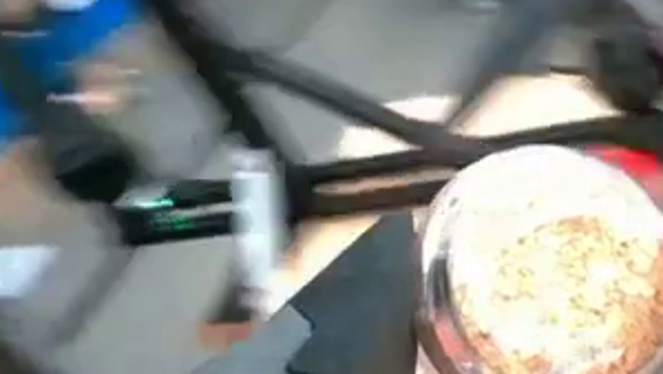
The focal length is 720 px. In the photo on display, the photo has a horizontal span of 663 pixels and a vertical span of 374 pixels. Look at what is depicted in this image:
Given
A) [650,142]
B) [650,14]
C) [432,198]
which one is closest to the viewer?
[650,14]

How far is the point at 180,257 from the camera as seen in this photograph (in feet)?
8.191

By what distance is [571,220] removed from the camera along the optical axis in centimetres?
8.0

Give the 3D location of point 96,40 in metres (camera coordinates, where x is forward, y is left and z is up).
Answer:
(3.722, 1.119, 0.723)

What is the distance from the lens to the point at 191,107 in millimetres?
3282

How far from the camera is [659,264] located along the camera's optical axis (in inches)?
3.08

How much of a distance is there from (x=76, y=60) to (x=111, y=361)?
1916 millimetres

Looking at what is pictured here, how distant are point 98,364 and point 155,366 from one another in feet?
0.770

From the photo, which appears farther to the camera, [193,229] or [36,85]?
[193,229]

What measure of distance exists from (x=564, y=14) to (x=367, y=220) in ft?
1.825

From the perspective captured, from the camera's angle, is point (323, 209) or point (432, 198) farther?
point (323, 209)

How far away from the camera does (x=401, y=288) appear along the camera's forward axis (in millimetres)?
83

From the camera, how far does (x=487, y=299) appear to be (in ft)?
0.264

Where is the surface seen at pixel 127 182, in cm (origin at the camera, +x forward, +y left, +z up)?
(86.0, 22.0, 0.8)

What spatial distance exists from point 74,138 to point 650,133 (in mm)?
589

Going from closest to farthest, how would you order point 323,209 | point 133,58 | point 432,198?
point 432,198 < point 323,209 < point 133,58

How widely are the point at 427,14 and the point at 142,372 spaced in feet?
5.678

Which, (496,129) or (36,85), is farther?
(36,85)

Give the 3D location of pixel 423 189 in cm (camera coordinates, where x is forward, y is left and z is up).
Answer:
(70.1, -9.2, -0.2)

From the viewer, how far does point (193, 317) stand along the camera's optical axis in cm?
221.4

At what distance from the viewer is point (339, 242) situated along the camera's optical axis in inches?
28.60

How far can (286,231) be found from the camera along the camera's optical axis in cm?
76.6

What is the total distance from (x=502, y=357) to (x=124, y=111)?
12.128ft
